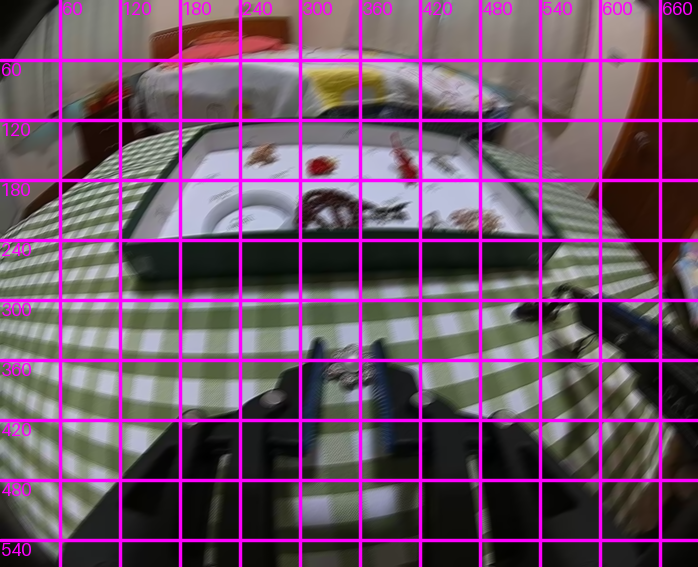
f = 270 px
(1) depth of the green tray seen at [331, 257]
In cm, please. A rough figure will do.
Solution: 15 centimeters
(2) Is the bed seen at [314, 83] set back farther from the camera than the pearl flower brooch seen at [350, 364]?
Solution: Yes
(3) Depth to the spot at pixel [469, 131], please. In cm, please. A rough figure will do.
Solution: 102 centimeters
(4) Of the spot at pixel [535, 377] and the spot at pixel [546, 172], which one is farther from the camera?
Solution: The spot at pixel [546, 172]
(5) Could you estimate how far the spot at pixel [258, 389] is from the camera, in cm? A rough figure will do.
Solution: 11 centimeters
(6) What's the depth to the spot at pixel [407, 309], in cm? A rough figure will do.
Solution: 15 centimeters
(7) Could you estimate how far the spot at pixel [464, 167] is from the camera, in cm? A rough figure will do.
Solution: 30 centimeters
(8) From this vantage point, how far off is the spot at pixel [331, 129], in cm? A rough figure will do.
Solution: 28 centimeters
